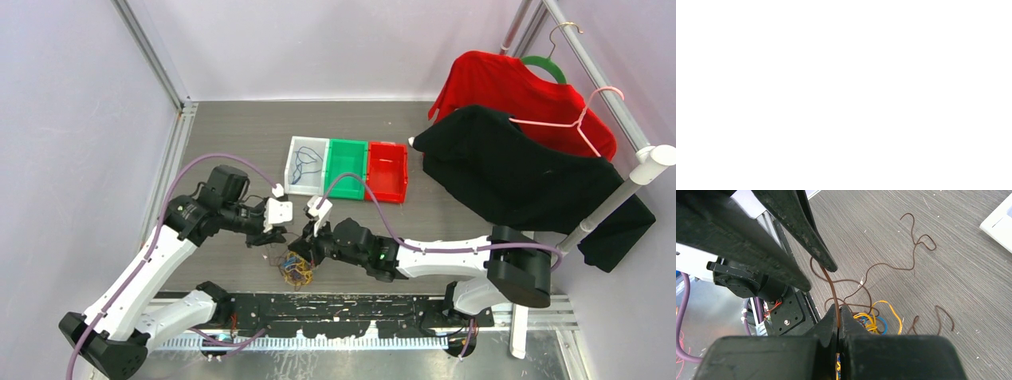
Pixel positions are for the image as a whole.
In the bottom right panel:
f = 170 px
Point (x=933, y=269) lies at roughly 11.1 inches from the camera.
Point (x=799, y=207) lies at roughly 3.1 inches from the camera.
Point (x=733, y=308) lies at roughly 16.8 inches from the camera.
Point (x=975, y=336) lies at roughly 8.9 inches from the camera.
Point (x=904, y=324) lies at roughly 10.5 inches from the camera.
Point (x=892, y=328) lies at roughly 10.7 inches from the camera.
